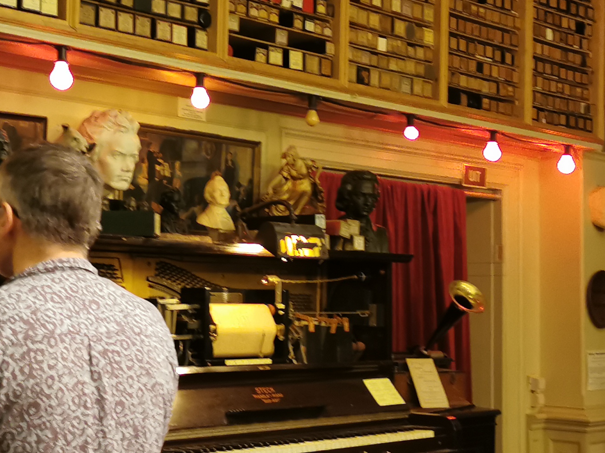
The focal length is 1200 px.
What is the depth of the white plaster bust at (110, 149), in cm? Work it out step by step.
Opposite edges: (107, 109), (107, 200)
True size ≈ 32.9 cm
Size in pixels = 200 - 109 = 91 px
Depth = focal length × true size / size in pixels = 1200 × 32.9 / 91 = 433.8 cm
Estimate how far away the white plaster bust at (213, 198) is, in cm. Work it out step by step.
Opposite edges: (215, 172), (225, 231)
True size ≈ 24.6 cm
Size in pixels = √((225 - 215)² + (231 - 172)²) = 60 px
Depth = focal length × true size / size in pixels = 1200 × 24.6 / 60 = 492.0 cm
